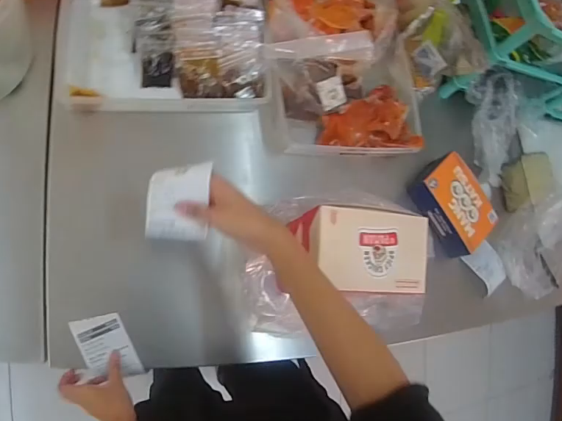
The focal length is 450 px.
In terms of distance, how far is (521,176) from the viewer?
2.891 ft

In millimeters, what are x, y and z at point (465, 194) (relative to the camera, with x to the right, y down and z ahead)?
(363, -27, 828)

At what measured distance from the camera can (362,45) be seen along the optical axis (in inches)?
31.42

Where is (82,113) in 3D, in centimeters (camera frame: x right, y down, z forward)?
(-33.6, -16.7, 70.8)

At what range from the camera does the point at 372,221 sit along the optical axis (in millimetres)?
609

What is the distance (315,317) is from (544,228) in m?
0.695

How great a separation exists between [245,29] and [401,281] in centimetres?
49.3

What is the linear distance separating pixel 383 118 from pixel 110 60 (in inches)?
19.99

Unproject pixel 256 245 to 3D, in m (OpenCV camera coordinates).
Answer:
(-0.029, 0.041, 0.527)

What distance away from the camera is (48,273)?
65.0 centimetres

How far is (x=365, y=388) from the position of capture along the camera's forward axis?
0.430 metres

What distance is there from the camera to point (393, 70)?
882 mm

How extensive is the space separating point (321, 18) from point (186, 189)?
441mm

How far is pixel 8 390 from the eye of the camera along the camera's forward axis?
1.243 m

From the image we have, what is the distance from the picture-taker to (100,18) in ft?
2.397

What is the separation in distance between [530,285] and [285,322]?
1.870 ft

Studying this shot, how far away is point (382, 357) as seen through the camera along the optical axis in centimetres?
44.5
